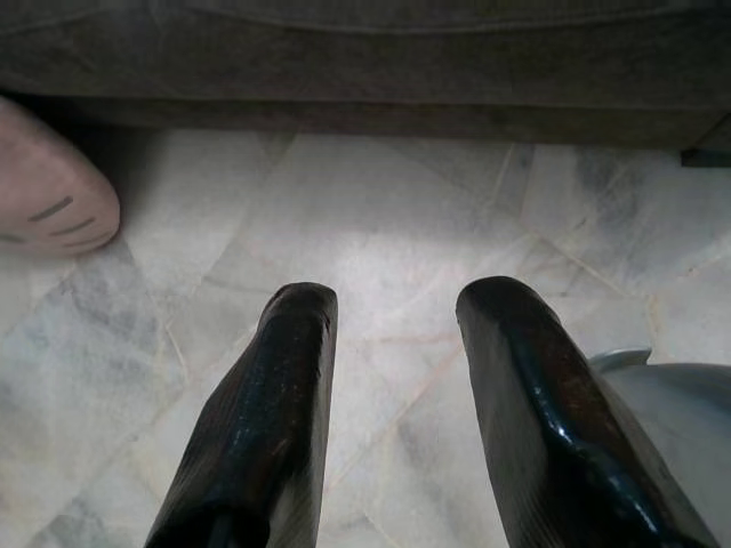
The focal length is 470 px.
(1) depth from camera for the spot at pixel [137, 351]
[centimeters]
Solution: Close to 73.7 centimeters.
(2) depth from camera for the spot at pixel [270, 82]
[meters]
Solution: I'd estimate 0.434 meters.
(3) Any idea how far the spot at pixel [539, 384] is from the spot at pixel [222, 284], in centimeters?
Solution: The distance is about 70.2 centimeters.
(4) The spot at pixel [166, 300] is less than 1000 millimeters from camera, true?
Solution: yes
